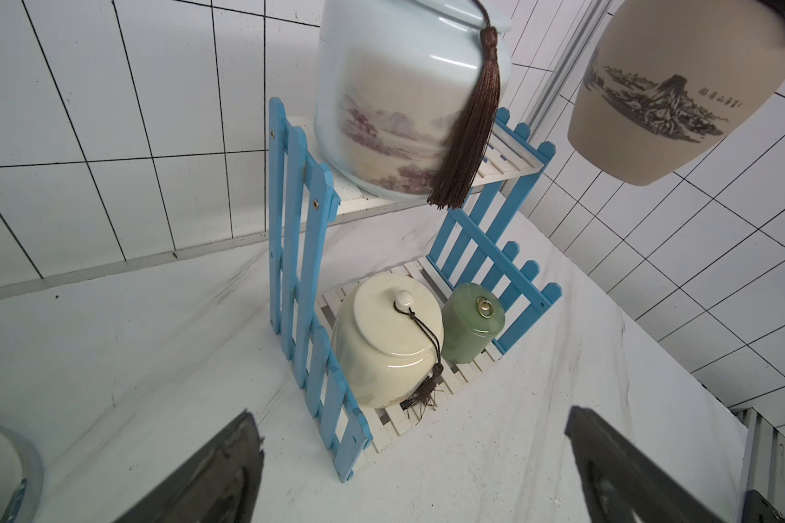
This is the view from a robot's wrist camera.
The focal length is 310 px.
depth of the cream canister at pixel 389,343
0.305 meters from the camera.
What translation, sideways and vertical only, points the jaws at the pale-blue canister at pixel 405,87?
Translate 0.000 meters to the left and 0.083 meters up.
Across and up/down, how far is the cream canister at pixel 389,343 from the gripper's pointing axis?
In the end effector's frame, pointing the fingers straight at the cream canister at pixel 389,343 calls for a shift of 0.016 meters to the left and 0.129 meters down.
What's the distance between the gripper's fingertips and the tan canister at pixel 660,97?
That's about 0.244 meters.
